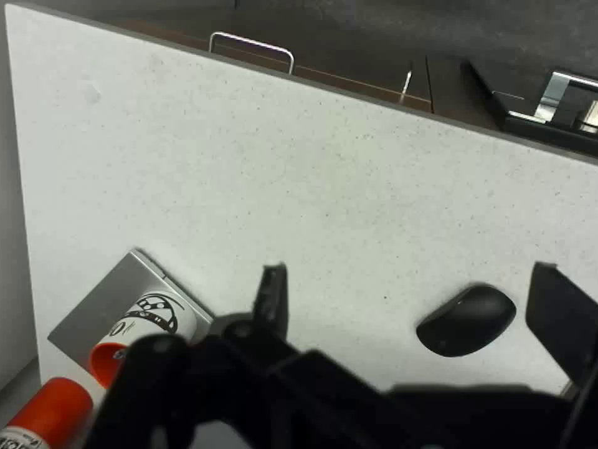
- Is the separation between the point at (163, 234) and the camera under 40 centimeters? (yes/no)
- no
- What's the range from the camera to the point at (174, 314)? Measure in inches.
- 21.3 inches
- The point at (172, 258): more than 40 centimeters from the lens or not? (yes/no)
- yes
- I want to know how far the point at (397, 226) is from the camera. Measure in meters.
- 0.478 meters
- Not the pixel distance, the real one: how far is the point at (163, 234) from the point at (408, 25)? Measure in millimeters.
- 997 millimeters
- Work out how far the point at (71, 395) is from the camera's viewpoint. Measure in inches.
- 27.6 inches
